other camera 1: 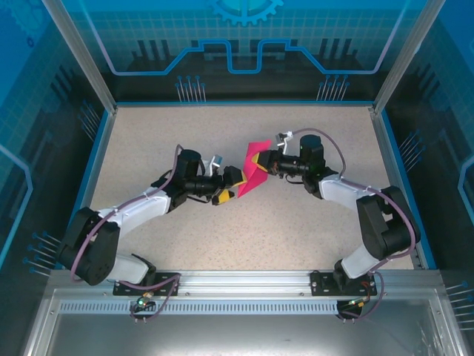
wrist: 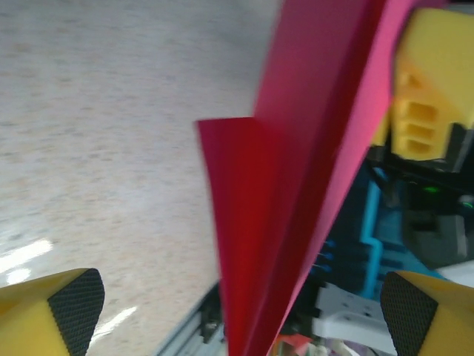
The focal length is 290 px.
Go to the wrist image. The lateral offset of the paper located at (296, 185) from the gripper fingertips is 0.6 inches right.
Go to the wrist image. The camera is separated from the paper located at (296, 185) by 3.1 inches.
